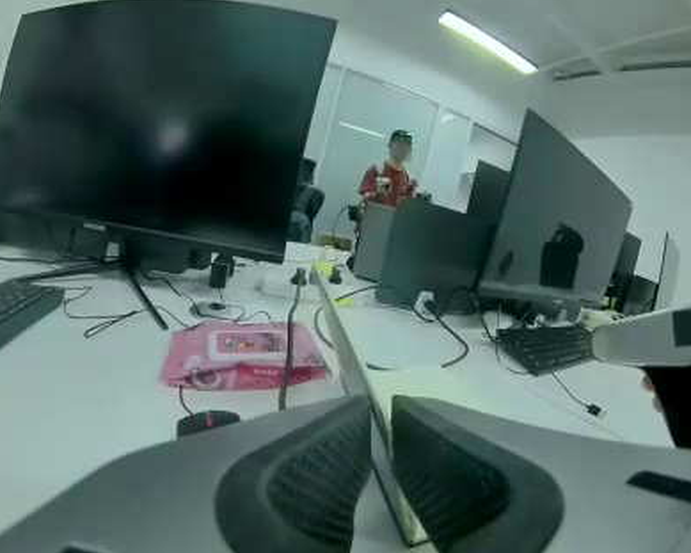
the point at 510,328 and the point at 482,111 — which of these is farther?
the point at 482,111

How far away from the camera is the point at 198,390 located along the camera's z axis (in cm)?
26.0

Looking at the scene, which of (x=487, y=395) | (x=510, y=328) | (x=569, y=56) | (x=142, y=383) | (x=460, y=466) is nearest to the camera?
(x=460, y=466)

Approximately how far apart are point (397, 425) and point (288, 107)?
38.5 centimetres

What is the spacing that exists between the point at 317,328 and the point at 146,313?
0.882 ft

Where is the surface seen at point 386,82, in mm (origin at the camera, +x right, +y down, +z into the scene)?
(433, -2291, 2717)

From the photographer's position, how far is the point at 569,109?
2.714 meters

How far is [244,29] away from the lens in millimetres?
285

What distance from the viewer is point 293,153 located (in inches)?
13.93

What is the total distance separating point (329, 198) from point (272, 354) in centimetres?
288.6

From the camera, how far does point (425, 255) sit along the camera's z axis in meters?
0.580

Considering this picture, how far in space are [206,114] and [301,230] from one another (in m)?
1.123

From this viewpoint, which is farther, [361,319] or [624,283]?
[624,283]

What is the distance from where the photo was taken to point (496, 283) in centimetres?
48.6

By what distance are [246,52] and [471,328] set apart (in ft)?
2.235

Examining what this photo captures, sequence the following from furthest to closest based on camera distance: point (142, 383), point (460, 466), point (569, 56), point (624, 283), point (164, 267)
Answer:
point (569, 56) > point (624, 283) > point (164, 267) > point (142, 383) > point (460, 466)

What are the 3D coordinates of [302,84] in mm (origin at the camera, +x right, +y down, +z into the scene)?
(-65, -262, 322)

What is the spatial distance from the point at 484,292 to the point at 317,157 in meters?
2.802

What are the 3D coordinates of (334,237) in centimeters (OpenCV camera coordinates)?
(-10.8, -38.5, 263.9)

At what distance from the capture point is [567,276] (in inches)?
21.87

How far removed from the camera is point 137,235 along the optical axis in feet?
1.196

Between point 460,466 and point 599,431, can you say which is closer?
point 460,466

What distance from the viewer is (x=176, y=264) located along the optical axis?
500 mm
